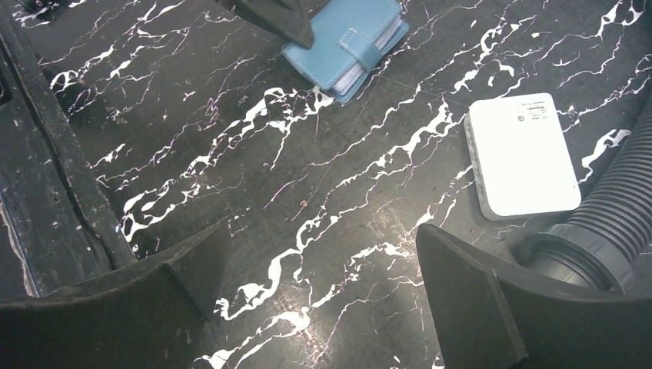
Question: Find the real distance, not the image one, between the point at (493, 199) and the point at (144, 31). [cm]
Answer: ~43.0 cm

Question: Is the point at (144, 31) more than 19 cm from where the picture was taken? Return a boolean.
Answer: true

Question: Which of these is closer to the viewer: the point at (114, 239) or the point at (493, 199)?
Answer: the point at (493, 199)

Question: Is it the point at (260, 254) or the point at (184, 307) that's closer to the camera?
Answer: the point at (184, 307)

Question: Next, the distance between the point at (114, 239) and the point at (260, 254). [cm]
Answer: ~15.6 cm

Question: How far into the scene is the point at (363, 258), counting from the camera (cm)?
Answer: ~28.9 cm

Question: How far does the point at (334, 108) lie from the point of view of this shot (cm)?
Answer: ~33.5 cm

